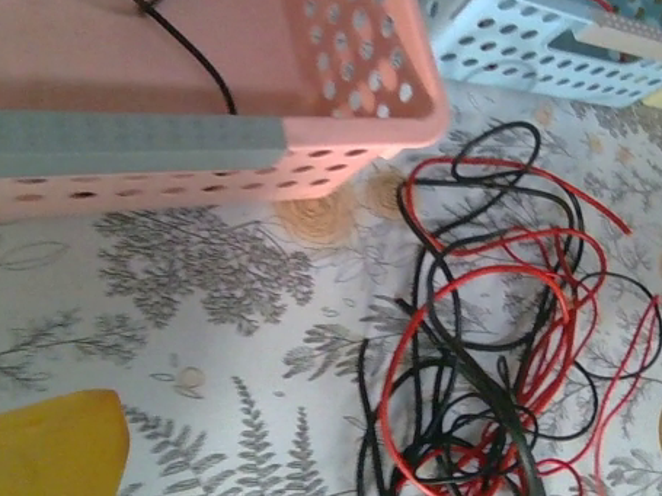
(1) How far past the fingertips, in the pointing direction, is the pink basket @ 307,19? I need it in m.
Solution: About 0.209 m
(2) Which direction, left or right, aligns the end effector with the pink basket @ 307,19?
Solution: Left
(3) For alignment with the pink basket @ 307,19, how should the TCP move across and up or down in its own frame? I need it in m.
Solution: Left by 0.038 m and up by 0.034 m
